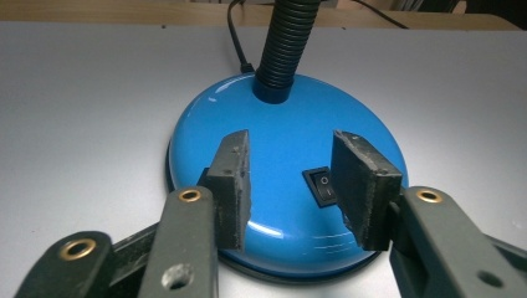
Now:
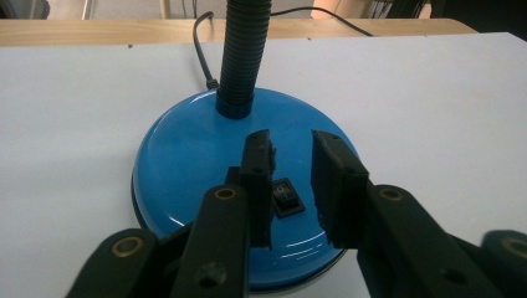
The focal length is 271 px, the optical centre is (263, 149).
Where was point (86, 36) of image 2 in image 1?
[119, 16]
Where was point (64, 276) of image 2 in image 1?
hidden
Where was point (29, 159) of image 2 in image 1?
[66, 132]
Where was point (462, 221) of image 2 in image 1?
[508, 227]
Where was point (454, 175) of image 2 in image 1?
[498, 178]
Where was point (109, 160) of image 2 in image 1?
[143, 138]
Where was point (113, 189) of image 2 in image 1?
[147, 167]
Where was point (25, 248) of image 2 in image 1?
[63, 219]
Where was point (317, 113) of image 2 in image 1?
[356, 103]
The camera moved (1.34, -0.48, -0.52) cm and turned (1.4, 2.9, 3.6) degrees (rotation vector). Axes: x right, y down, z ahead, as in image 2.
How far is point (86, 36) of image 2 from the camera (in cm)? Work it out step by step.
In image 1: (119, 16)
Lens distortion: small
Corrected for the turn = (119, 16) rotated by (-1.4, -2.9, -3.6) degrees = (95, 30)
Parallax in x = 95 − 86 = 9 px, too small to triangulate
Estimated depth ≈ 29.5 cm
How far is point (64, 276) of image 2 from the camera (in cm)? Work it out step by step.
In image 1: hidden, so can't triangulate
Estimated depth ≈ 12.3 cm
